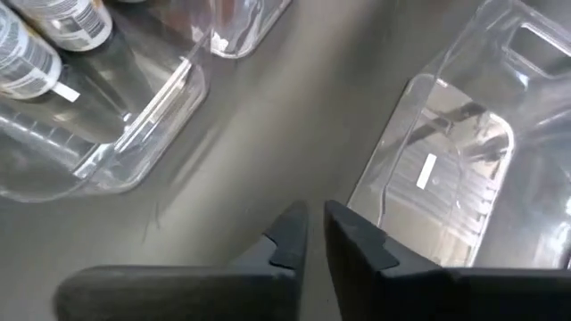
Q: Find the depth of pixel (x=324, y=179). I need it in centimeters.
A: approx. 29.3 cm
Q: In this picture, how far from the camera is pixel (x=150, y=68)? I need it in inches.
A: approx. 11.1 in
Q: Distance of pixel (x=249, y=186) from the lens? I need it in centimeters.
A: approx. 27.8 cm
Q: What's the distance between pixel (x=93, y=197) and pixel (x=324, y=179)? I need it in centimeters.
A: approx. 21.3 cm
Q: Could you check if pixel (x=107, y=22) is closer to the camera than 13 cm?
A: no
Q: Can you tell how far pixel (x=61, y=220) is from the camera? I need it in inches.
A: approx. 9.6 in
